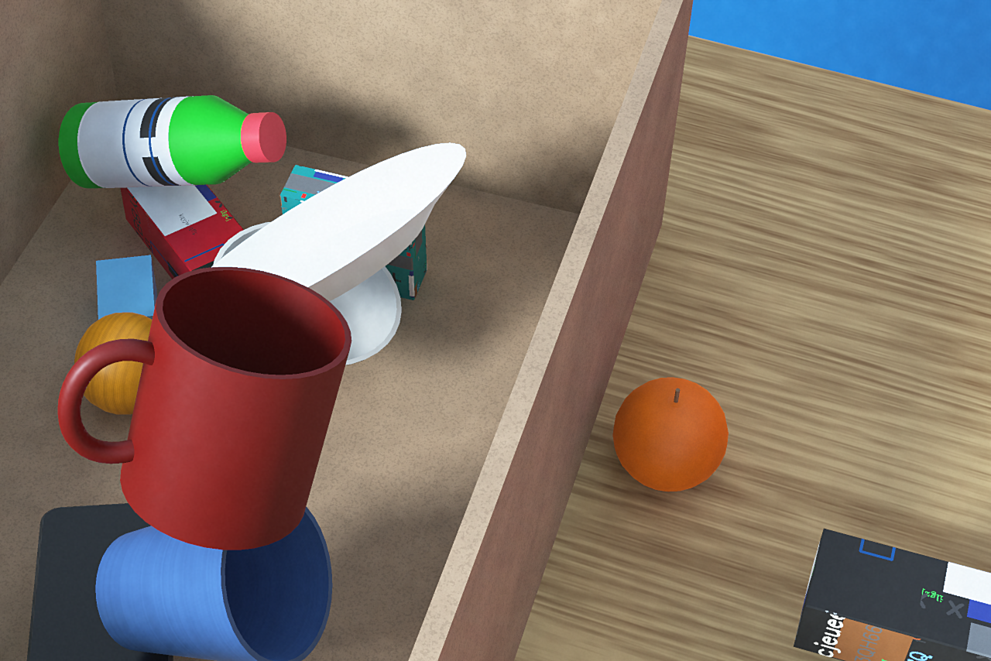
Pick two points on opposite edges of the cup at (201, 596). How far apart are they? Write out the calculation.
Real span ≈ 11.4 cm
Endpoints: (99, 609), (331, 580)
Span in the image = √((331 − 99)² + (609 − 580)²) = 234 px
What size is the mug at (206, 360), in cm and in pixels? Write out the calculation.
Real span ≈ 12.5 cm
Endpoints: (160, 530), (233, 267)
Span in the image = √((233 − 160)² + (530 − 267)²) = 273 px
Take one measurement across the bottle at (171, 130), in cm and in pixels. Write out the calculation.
Real span ≈ 5.3 cm
Endpoints: (170, 97), (174, 185)
Span in the image = √((174 − 170)² + (185 − 97)²) = 88 px
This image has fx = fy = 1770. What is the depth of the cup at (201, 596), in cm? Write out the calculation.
Distance = focal length × real span / span in the image = 1770 × 11.4 / 234 = 86.2 cm
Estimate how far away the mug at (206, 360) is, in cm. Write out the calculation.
Distance = focal length × real span / span in the image = 1770 × 12.5 / 273 = 81.0 cm
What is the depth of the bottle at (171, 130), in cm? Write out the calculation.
Distance = focal length × real span / span in the image = 1770 × 5.3 / 88 = 106.6 cm
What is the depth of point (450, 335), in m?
1.111
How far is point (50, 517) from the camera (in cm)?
96.0
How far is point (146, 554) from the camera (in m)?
0.851
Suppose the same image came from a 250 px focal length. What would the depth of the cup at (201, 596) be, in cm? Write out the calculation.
Distance = focal length × real span / span in the image = 250 × 11.4 / 234 = 12.2 cm
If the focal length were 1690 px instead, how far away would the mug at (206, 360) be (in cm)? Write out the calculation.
Distance = focal length × real span / span in the image = 1690 × 12.5 / 273 = 77.4 cm
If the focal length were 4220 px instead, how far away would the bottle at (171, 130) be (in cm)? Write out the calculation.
Distance = focal length × real span / span in the image = 4220 × 5.3 / 88 = 254.2 cm
